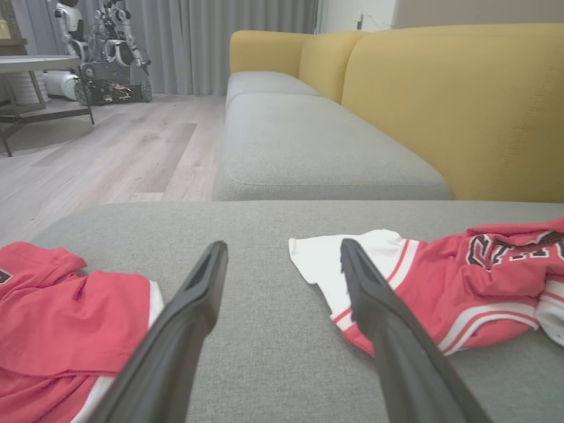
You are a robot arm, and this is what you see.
Question: How far are the surface at x=418, y=41 and the wooden floor seen at x=52, y=158 from each other?
[A] 1.80 meters
[B] 3.64 meters
[C] 0.89 meters
Answer: [A] 1.80 meters

Question: From the camera's point of view, which is nearer: the wooden floor seen at x=52, y=158 or the surface at x=11, y=101?
[A] the wooden floor seen at x=52, y=158
[B] the surface at x=11, y=101
Answer: [A] the wooden floor seen at x=52, y=158

Question: Estimate how far from the lens the surface at x=135, y=163 is.
[A] 1.53 meters
[B] 0.41 meters
[C] 2.94 meters
[D] 0.79 meters
Answer: [A] 1.53 meters

Question: Depth estimate for the yellow backrest seen at x=481, y=106, please.
[A] 0.23 meters
[B] 0.14 meters
[C] 0.65 meters
[D] 0.39 meters
Answer: [C] 0.65 meters

Question: closest to cam between the surface at x=317, y=254 and the surface at x=224, y=392?
[A] the surface at x=317, y=254
[B] the surface at x=224, y=392
Answer: [B] the surface at x=224, y=392

Question: distance from the yellow backrest seen at x=481, y=106 to the surface at x=224, y=392?
[A] 0.77 meters
[B] 0.39 meters
Answer: [A] 0.77 meters

Question: Which one's nearer, the surface at x=418, y=41 or the surface at x=289, y=71?
[A] the surface at x=418, y=41
[B] the surface at x=289, y=71
Answer: [A] the surface at x=418, y=41

Question: What's the length of the vector from the surface at x=11, y=101 to the surface at x=160, y=160?
[A] 9.59 meters
[B] 4.49 meters
[C] 2.10 meters
[D] 0.98 meters
Answer: [C] 2.10 meters

